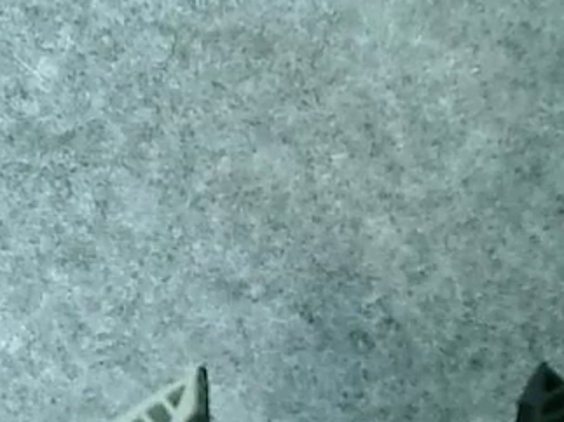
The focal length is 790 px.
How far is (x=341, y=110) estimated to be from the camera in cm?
16.6

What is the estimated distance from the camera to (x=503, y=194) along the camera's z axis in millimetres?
167

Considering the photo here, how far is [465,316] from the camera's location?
0.544 feet

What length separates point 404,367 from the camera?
165mm

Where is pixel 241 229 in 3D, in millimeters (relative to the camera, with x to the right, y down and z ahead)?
(-8, 4, 165)

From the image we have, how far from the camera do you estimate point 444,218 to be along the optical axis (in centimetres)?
16.6

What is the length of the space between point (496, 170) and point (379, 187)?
0.082ft

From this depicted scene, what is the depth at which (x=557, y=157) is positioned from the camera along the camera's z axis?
168 mm

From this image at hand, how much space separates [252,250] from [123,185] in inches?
1.17

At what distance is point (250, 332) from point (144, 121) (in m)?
0.049

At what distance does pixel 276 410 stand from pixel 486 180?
0.216ft

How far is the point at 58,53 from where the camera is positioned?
0.165 m

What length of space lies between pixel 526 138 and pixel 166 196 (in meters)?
0.076

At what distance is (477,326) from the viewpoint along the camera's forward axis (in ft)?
0.544

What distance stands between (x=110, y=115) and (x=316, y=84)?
0.043 m

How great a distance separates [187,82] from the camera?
6.51 inches

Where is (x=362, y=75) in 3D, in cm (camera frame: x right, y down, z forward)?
(1.7, -2.8, 16.7)

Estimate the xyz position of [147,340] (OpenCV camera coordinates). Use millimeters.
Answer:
(-28, 27, 164)
